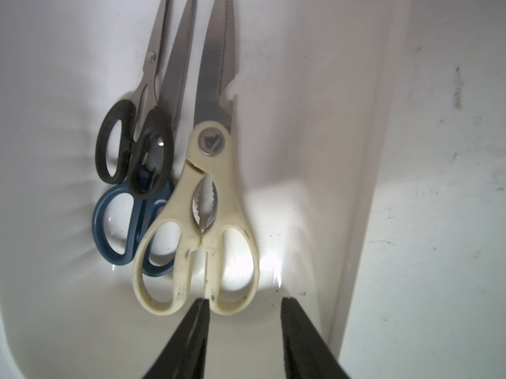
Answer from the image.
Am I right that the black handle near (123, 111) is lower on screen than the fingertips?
No.

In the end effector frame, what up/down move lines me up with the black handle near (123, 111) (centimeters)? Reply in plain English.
The up/down move of the end effector in its own frame that lines it up with the black handle near (123, 111) is 7 centimeters up.

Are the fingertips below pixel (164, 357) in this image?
No.

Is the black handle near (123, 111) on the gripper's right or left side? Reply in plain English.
With respect to the fingers, the black handle near (123, 111) is located on the left.

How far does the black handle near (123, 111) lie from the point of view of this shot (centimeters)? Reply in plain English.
Seen from the camera, the black handle near (123, 111) lies at a depth of 13 centimeters.

